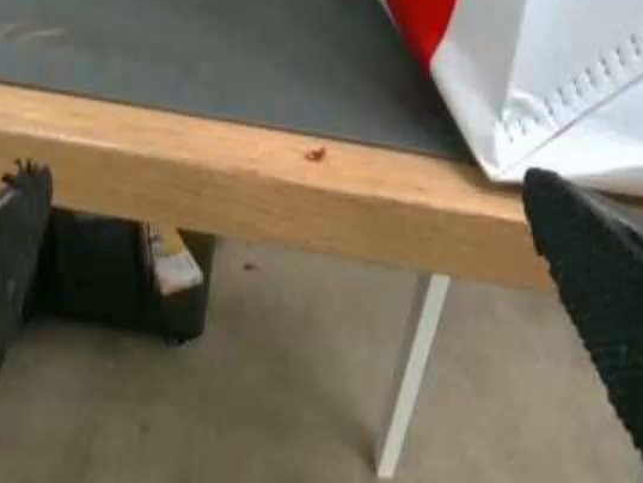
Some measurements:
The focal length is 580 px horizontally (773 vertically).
[INFO] depth at the spot at pixel column 374, row 179: 0.216 metres
[INFO] the spot at pixel column 357, row 454 distance to camera: 1.178 metres
[INFO] estimated depth of the spot at pixel column 368, row 338: 1.400 metres
[INFO] the spot at pixel column 83, row 199/the spot at pixel column 613, row 280 farther from lens: The spot at pixel column 83, row 199
